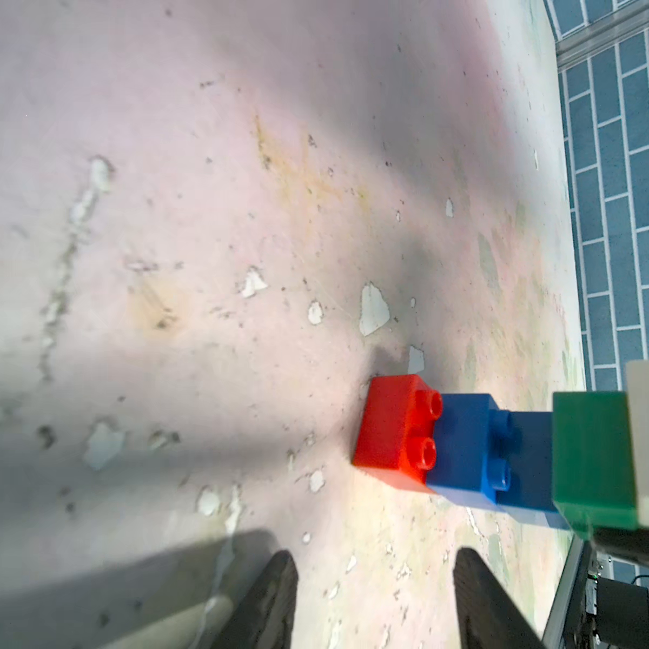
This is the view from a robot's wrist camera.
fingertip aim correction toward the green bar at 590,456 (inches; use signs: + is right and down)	[2, -1]
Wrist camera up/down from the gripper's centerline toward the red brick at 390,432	up
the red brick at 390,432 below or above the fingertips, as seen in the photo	above
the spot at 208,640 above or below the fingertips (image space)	below
